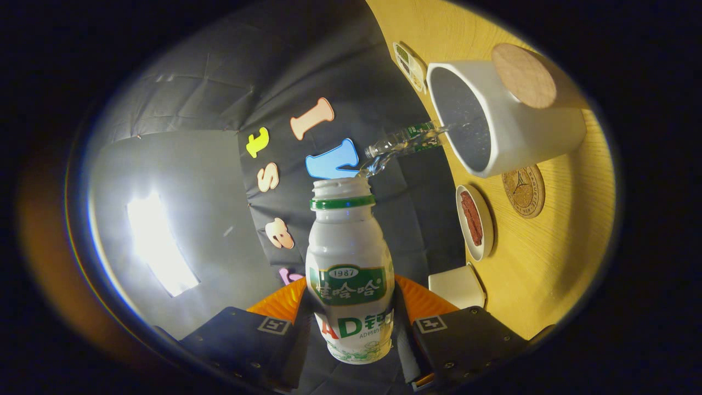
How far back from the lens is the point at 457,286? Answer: 33.6 cm
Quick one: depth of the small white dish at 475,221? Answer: 29.0 cm
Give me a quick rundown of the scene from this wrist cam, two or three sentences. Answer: The gripper is holding a white and green bottle with Chinese text and no cap, over a black surface with colorful letter cutouts on it. To the right is a light wood surface with a white container, a small oval dish holding something reddish, and a round wooden disc. A clear bottle lies near the mouth of the white container, and a bright light reflects off a gray area on the left.
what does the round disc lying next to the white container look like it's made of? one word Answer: Wood
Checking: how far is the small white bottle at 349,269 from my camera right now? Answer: 9.1 cm
